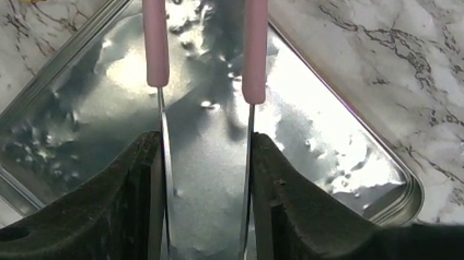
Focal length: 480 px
Please find the distance between the silver tray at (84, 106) and the gripper's fingertips.
13 centimeters
